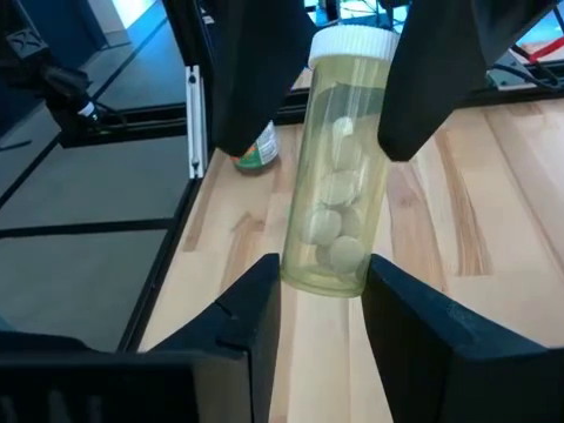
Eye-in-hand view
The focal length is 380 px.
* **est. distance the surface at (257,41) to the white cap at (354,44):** 1.7 inches
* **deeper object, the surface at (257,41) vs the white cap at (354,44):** the surface at (257,41)
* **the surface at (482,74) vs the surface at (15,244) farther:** the surface at (15,244)
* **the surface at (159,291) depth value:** 15.2 inches
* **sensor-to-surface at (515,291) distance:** 12.3 inches
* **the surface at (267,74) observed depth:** 4.9 inches
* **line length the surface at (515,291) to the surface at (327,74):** 12.1 inches
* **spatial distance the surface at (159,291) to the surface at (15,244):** 69.1 inches
